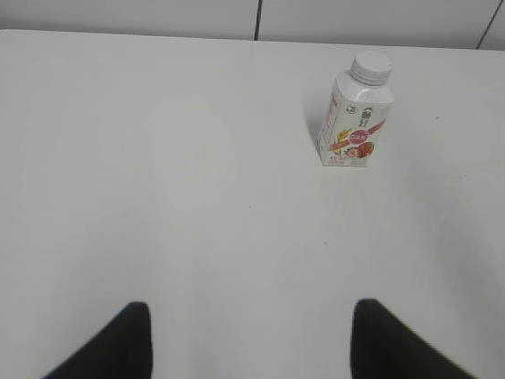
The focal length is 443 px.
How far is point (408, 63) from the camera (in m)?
0.599
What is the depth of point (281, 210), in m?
0.422
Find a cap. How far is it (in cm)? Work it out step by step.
Location: (371, 67)
Edges: (353, 61), (389, 73)
Apparent span = √((389 − 353)² + (73 − 61)²) = 38 px
Real span ≈ 3.4 cm
Depth = focal length × real span / apparent span = 443 × 3.4 / 38 = 39.6 cm
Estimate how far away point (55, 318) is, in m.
0.342
